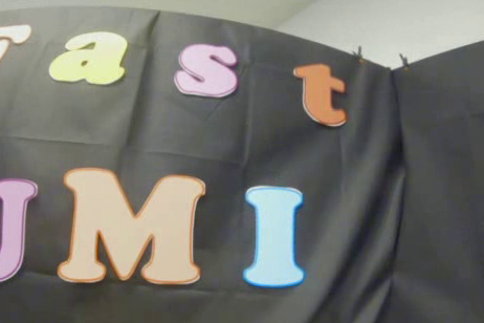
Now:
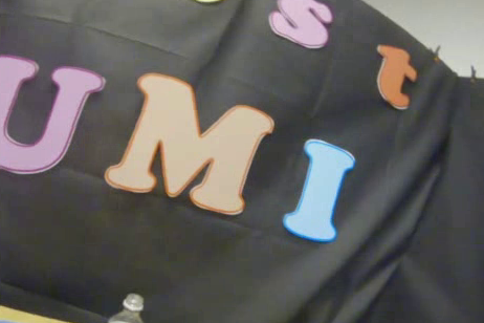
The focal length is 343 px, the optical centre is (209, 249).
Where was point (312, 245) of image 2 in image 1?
[283, 291]
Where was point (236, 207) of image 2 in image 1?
[191, 275]
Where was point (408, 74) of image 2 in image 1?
[334, 87]
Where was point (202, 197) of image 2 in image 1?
[154, 274]
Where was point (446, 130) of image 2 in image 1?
[396, 129]
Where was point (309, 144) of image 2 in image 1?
[249, 193]
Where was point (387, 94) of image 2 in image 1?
[318, 116]
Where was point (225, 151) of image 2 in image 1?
[163, 224]
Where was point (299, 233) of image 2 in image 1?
[263, 284]
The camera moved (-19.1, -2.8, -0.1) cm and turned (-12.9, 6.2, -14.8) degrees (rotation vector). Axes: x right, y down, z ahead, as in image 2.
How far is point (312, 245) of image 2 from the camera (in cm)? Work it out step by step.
Same point in image 1: (283, 291)
Lens distortion: too large to triangulate
Depth ≈ 92.4 cm
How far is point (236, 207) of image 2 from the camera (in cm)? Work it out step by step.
Same point in image 1: (191, 275)
Lens distortion: too large to triangulate
Depth ≈ 83.4 cm
